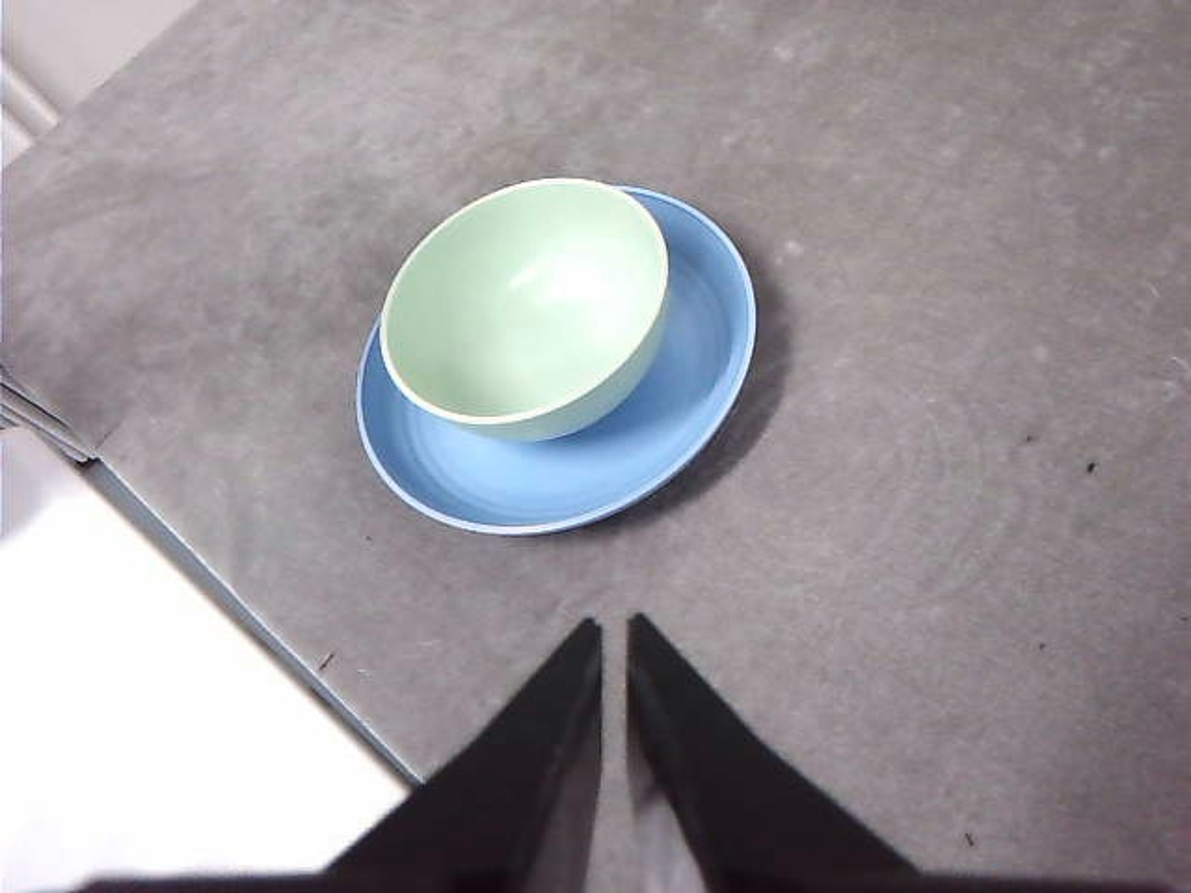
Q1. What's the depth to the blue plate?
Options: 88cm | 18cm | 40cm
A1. 40cm

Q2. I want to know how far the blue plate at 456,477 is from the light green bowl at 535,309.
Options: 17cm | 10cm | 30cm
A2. 10cm

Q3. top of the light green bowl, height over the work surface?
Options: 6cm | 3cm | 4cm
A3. 6cm

